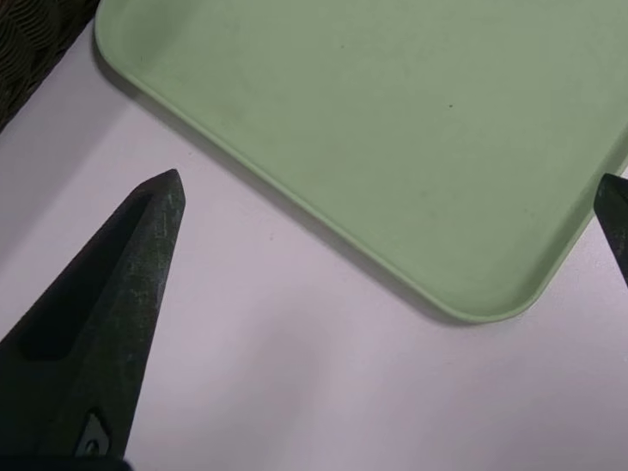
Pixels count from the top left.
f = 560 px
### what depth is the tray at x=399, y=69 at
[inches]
11.2 in

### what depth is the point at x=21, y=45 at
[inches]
10.1 in

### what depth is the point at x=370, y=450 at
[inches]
10.4 in

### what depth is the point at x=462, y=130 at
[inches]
10.9 in

